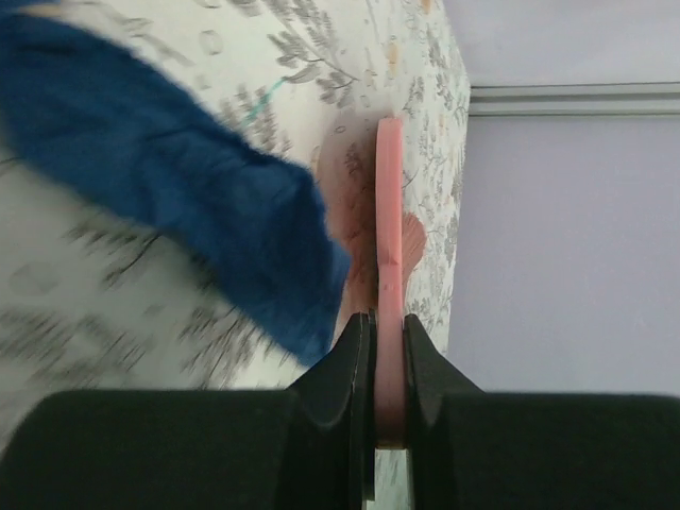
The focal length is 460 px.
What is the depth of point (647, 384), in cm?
50.5
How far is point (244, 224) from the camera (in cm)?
12.3
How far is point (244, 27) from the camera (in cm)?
12.8
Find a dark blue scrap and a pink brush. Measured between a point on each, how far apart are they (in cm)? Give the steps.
Dark blue scrap: pixel (108, 128), depth ~ 8.6 cm
Pink brush: pixel (393, 379), depth ~ 9.8 cm
Offset across the image ~ 7.4 cm
Depth offset = 9.8 - 8.6 = 1.2 cm
Straight-line distance = sqrt(offset across the image**2 + depth offset**2) = sqrt(7.4**2 + 1.2**2) = 7.5 cm
